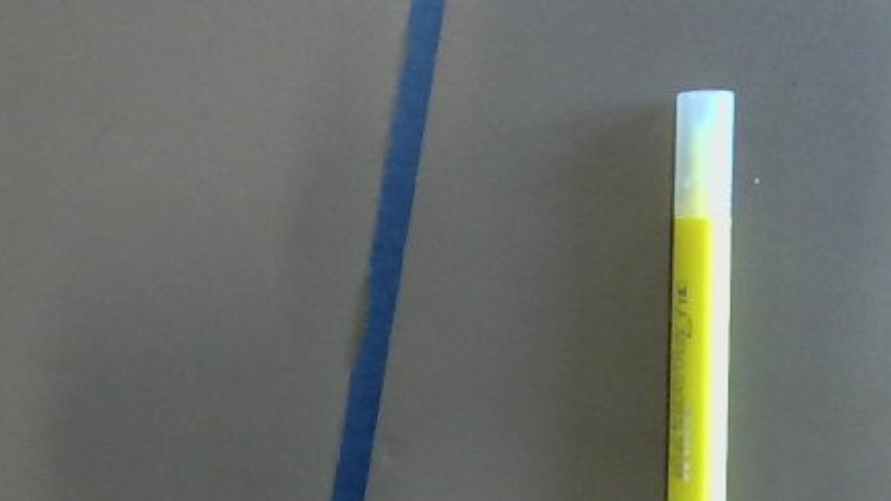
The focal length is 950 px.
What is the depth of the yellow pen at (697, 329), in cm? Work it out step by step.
Physical size ≈ 1.5 cm
Endpoints: (670, 329), (726, 330)
Size in the image = √((726 − 670)² + (330 − 329)²) = 56 px
Depth = focal length × physical size ÷ size in the image = 950 × 1.5 ÷ 56 = 25.4 cm
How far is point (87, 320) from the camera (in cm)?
29.4
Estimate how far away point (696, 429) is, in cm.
27.0
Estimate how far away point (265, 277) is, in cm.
29.0
